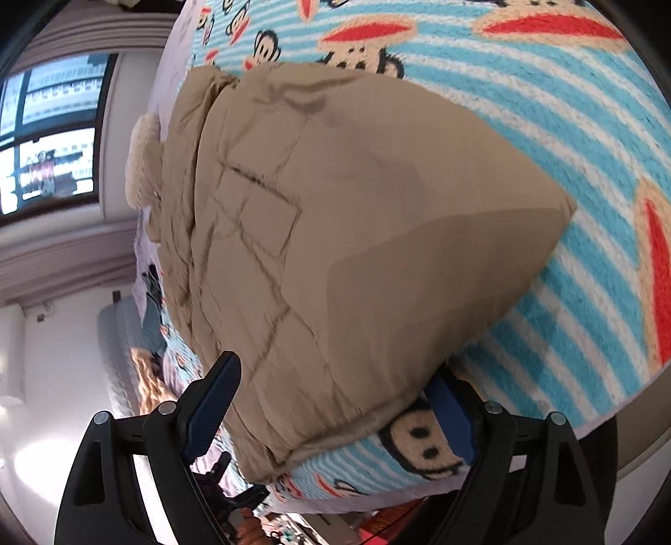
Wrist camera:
| range delta the spot at (108, 258) minus the spot at (210, 474) (millimeters) | 1295 |
| foreground pick, the spot at (430, 228) vs the spot at (197, 93) | spot at (430, 228) |
| the spot at (407, 334) vs the spot at (197, 371) nearer | spot at (407, 334) |
| the spot at (282, 391) depth estimate (millimeters) | 169 |
| measured distance the spot at (282, 391) to the spot at (430, 228) (millimeters) | 148 |
| the spot at (197, 93) / the spot at (407, 334) distance (millimeters) | 369 |
